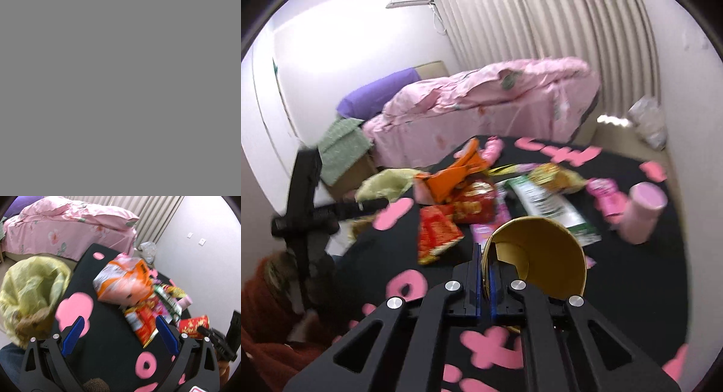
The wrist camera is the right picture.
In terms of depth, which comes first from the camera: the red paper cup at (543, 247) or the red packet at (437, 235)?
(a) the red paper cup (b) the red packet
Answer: a
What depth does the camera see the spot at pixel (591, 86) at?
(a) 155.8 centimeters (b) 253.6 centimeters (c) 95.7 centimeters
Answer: c
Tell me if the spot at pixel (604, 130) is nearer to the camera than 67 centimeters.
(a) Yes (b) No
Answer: b
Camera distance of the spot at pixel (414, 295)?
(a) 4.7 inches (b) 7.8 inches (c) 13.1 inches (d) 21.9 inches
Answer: b
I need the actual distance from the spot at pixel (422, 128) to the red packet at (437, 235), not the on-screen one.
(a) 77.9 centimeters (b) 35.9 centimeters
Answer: a
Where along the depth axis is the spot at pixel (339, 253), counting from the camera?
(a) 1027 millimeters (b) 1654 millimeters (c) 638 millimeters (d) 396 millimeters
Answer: c
